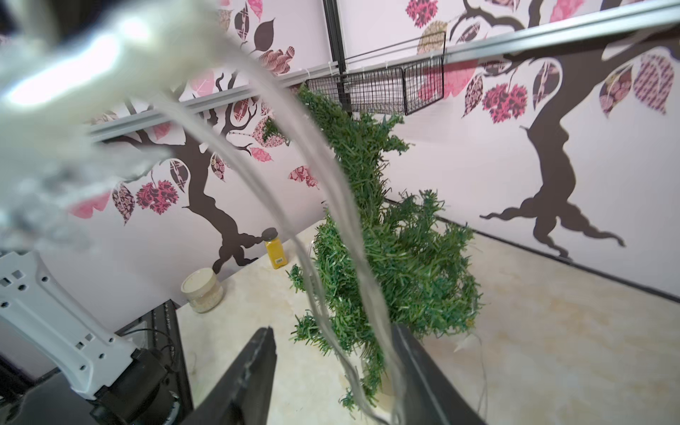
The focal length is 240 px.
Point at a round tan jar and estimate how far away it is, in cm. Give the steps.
Position in the image: (202, 290)
Edge pixels: (192, 273), (213, 307)
Size in pixels = sqrt((213 - 192)^2 + (307 - 273)^2) = 40 px
Physical size ≈ 10.0 cm
Distance from the camera = focal length * physical size / size in pixels = 240 * 10.0 / 40 = 60.0 cm
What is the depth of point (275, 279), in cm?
66.0
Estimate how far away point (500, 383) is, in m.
0.365
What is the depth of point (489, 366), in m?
0.387
